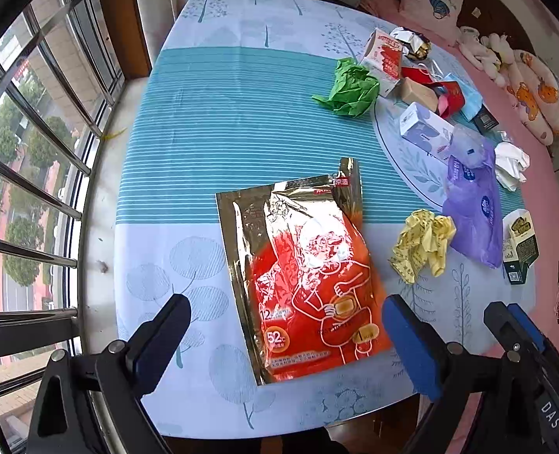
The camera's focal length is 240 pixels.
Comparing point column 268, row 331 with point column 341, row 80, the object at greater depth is point column 341, row 80.
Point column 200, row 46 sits 23 centimeters from the camera.
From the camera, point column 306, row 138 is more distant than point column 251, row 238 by 3 centimeters.
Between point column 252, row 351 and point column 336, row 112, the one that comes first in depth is point column 252, row 351.
